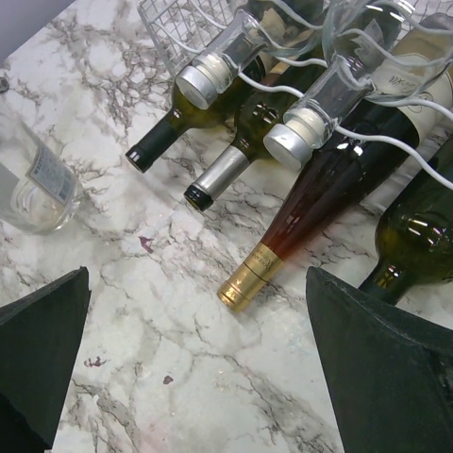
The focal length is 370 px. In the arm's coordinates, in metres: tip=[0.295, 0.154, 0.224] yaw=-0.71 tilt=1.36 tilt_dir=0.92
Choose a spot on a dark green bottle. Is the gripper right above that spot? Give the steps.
Dark green bottle: pixel (435, 231)
Where the gripper would land: (268, 357)
Offset right in the image ≈ 0.136 m
Offset up in the image ≈ 0.068 m
Image right, in the arm's axes = (cos(yaw), sin(yaw)) = (cos(-0.71), sin(-0.71)) = (0.758, -0.652)
Image up, in the arm's axes = (-sin(yaw), cos(yaw)) = (0.652, 0.758)
Move = offset right * image right + offset up * image up = 0.136 * (0.758, -0.652) + 0.068 * (0.652, 0.758) = (0.147, -0.037) m
Target = tip + move = (0.295, 0.154) + (0.147, -0.037) = (0.442, 0.117) m
Distance to move = sqrt(0.147^2 + (-0.037)^2) = 0.152 m
Lined up (within 0.02 m)? 0.152 >= 0.02, so no
